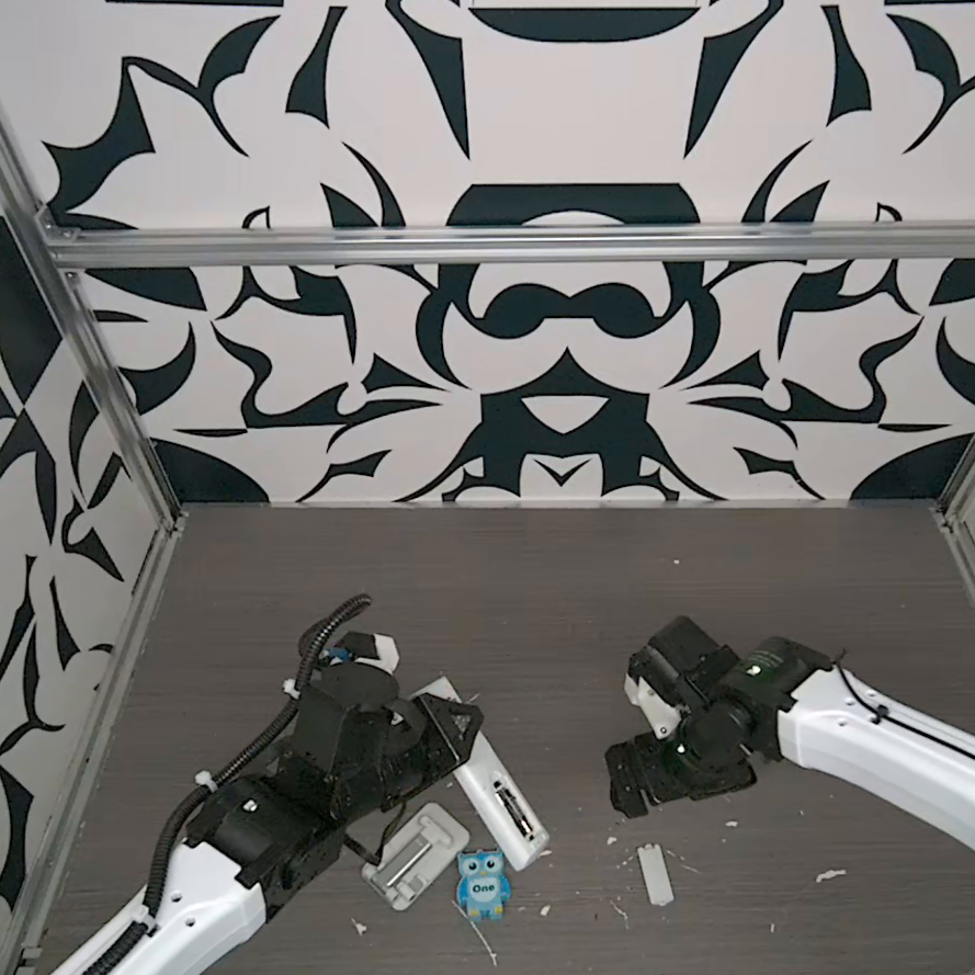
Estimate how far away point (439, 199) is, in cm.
92.9
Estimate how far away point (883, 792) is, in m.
0.55
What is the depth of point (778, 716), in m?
0.58
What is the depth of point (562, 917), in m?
0.86
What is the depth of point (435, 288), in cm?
101.5
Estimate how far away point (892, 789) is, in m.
0.54
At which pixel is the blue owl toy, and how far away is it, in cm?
(484, 886), 85.7 cm
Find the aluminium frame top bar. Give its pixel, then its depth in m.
(59, 244), 0.936 m
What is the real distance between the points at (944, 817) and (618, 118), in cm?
73.9
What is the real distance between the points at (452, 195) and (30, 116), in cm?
44.1
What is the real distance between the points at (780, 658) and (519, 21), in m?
0.65
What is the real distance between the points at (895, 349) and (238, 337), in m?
0.85
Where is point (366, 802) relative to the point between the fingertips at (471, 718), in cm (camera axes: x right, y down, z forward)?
-6.7, 3.8, -15.9
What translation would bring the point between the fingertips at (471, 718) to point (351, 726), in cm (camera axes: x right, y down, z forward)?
-6.9, -2.6, -20.3
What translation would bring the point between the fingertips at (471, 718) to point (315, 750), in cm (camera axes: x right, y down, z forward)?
-9.3, -1.0, -21.0
